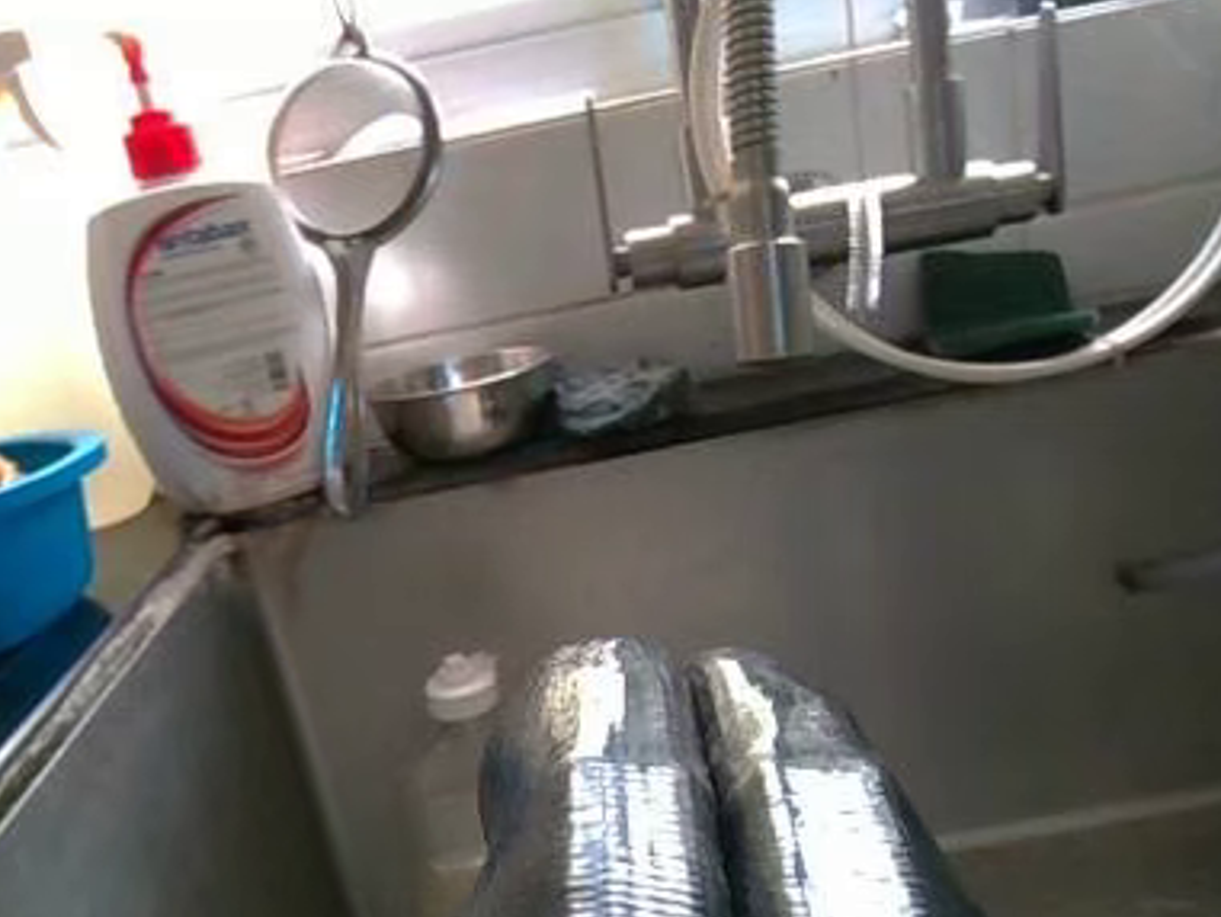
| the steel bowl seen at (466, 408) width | 7 centimeters |
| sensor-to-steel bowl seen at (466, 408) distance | 54 centimeters |
